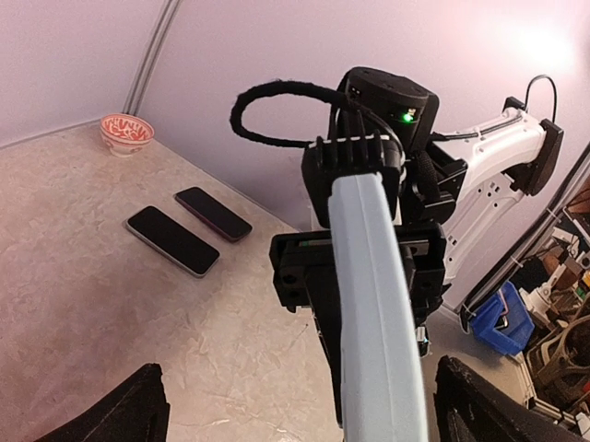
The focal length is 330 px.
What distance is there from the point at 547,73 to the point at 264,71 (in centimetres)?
62.7

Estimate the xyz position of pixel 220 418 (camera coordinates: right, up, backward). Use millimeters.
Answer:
(-80, -210, -298)

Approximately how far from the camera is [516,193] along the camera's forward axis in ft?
1.296

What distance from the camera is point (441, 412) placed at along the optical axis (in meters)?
0.084

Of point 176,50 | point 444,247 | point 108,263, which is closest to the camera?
point 444,247

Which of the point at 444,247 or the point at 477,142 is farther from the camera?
the point at 477,142

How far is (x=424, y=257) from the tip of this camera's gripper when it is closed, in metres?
0.112

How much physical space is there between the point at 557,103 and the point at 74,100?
3.430 feet

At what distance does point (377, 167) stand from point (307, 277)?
0.081m

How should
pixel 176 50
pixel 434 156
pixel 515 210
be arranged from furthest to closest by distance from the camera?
1. pixel 176 50
2. pixel 515 210
3. pixel 434 156

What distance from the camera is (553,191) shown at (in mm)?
590

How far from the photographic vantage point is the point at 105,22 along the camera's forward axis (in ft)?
1.633

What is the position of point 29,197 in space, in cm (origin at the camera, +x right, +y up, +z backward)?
(-39.9, 3.6, -37.2)

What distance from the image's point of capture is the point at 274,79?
0.662 meters

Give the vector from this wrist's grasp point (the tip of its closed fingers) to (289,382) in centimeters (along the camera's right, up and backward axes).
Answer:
(-0.9, -15.5, -28.8)

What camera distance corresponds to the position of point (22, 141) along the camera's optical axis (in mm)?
456

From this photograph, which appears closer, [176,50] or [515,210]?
[515,210]

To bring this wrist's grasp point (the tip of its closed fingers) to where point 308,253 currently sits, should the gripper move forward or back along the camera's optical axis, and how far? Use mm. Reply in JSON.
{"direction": "forward", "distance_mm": 78}

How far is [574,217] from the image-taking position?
535 millimetres

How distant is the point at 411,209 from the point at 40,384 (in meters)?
0.376

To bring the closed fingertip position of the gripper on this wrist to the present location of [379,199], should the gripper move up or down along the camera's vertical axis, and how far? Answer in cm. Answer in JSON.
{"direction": "up", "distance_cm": 5.7}

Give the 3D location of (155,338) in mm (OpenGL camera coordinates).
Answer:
(-162, -135, -336)

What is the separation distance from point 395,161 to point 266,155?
2.142ft

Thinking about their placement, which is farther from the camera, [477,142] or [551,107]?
[551,107]

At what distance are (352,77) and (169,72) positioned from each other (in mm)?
686

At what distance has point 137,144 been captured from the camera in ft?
1.790

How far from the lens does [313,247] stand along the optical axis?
0.174 metres
